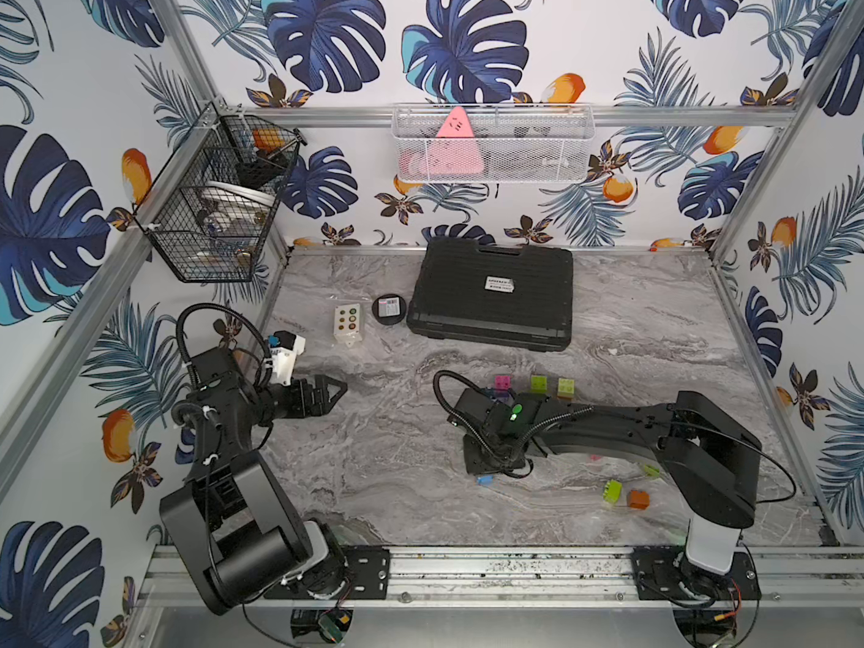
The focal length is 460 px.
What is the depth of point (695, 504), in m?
0.49
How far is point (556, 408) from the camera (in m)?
0.60
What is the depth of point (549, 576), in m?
0.77
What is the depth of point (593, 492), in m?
0.85
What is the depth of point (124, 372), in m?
0.72
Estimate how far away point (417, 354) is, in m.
1.04
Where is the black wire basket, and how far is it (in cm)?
(210, 220), 84.7 cm
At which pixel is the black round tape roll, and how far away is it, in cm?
(389, 310), 109.0 cm
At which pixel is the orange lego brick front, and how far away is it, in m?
(637, 499), 0.837 m
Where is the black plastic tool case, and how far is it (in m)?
(458, 283), 1.069 m
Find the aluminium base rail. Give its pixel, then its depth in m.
(518, 579), 0.764 m
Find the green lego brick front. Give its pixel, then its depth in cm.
(612, 491), 82.6 cm
